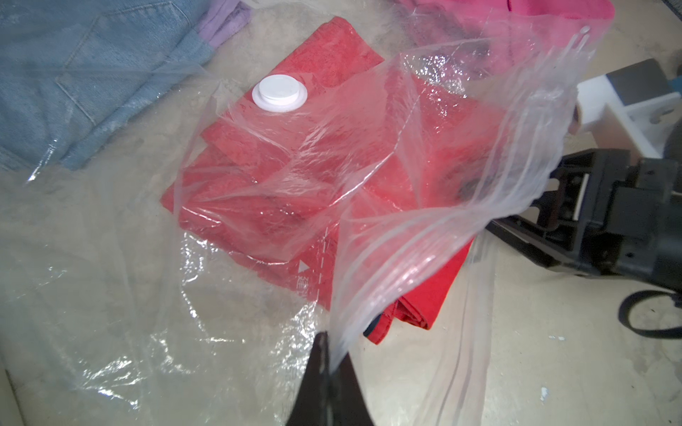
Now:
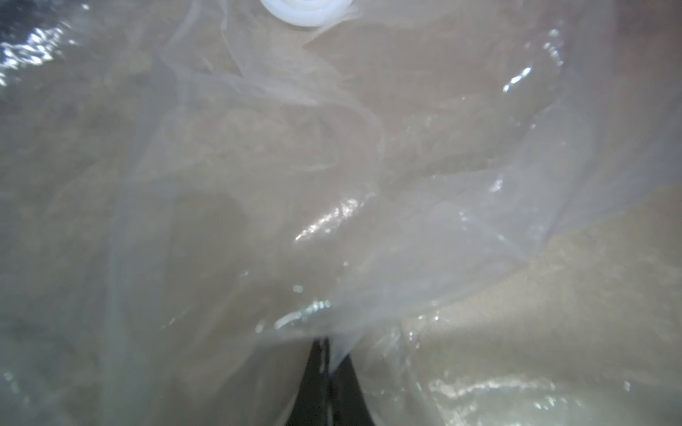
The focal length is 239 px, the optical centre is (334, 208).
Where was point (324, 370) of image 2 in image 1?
on the gripper
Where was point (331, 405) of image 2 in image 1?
on the gripper
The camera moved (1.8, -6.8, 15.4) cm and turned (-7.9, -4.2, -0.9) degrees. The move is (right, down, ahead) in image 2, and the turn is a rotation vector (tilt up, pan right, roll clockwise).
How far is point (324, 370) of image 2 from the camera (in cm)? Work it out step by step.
In image 1: it moves with the camera, so can't triangulate
Depth by eye ≈ 7.8 cm
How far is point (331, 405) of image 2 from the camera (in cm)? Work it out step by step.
In image 1: it moves with the camera, so can't triangulate
Depth by eye ≈ 7.2 cm
